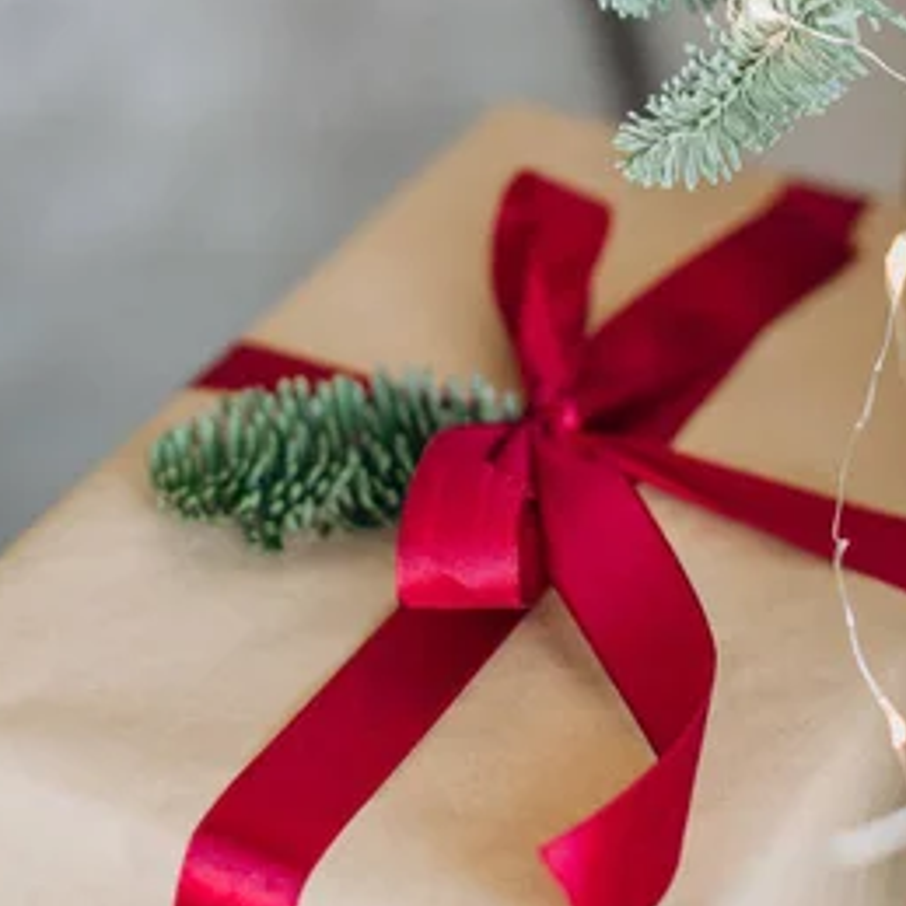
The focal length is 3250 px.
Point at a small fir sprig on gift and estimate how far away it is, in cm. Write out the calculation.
Location: (313, 453)
Opposite edges: (155, 487), (519, 400)
Apparent size = √((519 − 155)² + (487 − 400)²) = 374 px
Real size ≈ 9.8 cm
Depth = focal length × real size ÷ apparent size = 3250 × 9.8 ÷ 374 = 85.2 cm
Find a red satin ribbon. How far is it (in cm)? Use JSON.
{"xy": [501, 571], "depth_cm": 80.3}
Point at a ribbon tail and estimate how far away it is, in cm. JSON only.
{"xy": [641, 673], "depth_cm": 78.2}
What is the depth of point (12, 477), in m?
1.024
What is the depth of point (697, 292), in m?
0.942
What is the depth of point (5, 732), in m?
0.783
